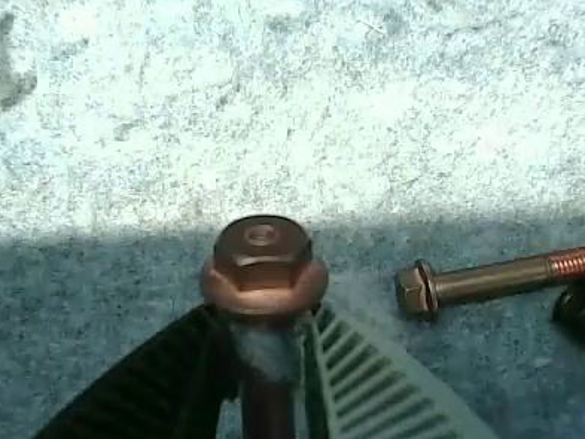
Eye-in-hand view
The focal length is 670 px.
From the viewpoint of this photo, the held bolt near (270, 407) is 12.0 centimeters away.
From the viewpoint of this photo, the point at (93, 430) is 9.1 centimeters away.
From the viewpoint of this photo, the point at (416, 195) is 20.7 centimeters away.
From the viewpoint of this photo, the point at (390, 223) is 20.9 centimeters away.
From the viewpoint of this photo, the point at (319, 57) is 20.0 centimeters away.
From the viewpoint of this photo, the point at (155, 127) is 20.6 centimeters away.
